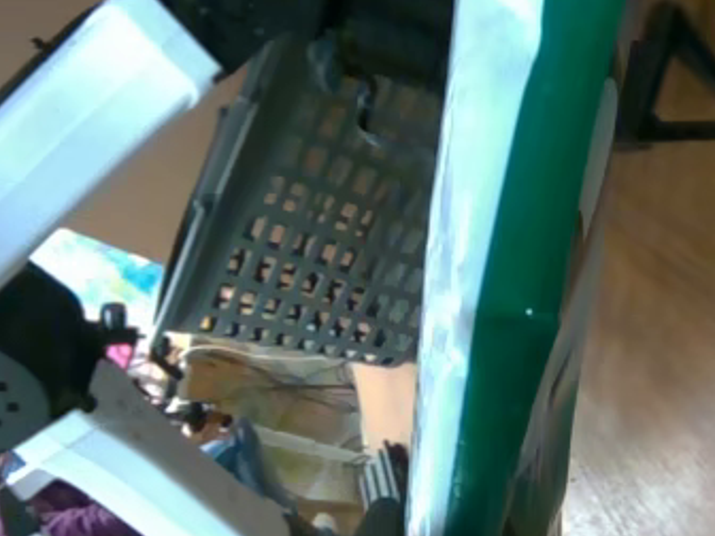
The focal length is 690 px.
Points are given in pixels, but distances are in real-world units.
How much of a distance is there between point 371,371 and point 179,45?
2.019ft

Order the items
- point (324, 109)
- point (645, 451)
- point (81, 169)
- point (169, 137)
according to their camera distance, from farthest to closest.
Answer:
point (169, 137), point (324, 109), point (645, 451), point (81, 169)

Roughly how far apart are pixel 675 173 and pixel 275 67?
29.9cm

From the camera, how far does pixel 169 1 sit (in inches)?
12.43

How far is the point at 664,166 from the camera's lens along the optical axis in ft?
1.599

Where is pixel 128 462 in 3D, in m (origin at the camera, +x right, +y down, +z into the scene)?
(-0.137, 0.118, 0.430)

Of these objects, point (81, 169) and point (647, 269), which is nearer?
point (81, 169)

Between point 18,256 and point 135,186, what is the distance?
55.2cm

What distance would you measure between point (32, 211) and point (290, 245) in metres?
0.275

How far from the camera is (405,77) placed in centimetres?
34.4

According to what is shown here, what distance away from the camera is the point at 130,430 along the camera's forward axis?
0.428 m

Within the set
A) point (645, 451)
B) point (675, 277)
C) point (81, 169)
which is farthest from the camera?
point (675, 277)

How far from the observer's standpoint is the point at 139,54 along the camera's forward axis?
0.325 metres

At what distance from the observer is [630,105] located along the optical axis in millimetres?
306

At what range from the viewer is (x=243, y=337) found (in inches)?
25.59

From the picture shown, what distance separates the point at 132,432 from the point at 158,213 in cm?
52.9

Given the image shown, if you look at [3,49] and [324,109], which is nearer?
[324,109]

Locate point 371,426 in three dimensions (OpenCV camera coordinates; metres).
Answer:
(0.018, 0.189, 0.822)

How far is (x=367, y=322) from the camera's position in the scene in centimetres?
67.4

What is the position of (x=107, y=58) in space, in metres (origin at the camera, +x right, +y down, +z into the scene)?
(-0.112, -0.094, 0.326)

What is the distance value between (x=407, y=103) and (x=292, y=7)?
0.257 m

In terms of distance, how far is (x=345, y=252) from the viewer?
2.054 feet

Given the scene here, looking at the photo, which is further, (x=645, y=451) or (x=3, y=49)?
(x=3, y=49)
